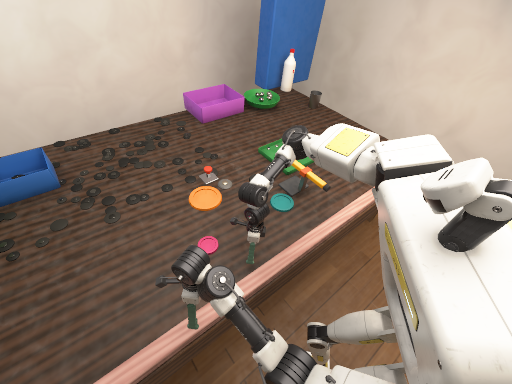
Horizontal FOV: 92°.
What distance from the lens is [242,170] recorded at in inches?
60.76

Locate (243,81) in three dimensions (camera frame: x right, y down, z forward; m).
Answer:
(-0.174, -1.538, 3.419)

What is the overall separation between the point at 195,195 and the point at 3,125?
2083 mm

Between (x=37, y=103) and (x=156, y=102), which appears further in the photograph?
(x=156, y=102)

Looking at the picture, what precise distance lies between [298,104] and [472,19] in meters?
1.58

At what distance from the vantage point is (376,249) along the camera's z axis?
211.6 cm

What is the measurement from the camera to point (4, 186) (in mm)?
1152

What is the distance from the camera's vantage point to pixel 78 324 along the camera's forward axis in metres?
0.87

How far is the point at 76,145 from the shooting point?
1582 millimetres

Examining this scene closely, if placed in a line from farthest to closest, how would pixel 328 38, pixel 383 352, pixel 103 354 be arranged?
pixel 328 38
pixel 383 352
pixel 103 354

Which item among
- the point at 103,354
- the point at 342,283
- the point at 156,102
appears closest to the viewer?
the point at 103,354

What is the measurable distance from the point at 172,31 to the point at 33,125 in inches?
62.51

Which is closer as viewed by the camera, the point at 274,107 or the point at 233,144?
the point at 233,144

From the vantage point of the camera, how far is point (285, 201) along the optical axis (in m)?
1.37

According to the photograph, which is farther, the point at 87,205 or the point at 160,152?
the point at 160,152

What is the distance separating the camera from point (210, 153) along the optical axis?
1630 millimetres

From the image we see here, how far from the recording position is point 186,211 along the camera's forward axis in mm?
1274

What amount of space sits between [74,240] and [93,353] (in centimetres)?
51.0

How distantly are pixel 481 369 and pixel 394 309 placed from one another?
48.0 cm

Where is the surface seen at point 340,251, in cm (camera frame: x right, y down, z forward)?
(71.3, 50.2, 207.1)

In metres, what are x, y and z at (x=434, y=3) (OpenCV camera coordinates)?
(1.612, -1.702, 2.218)

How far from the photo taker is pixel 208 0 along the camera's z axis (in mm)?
2538

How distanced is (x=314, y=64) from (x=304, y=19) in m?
1.29
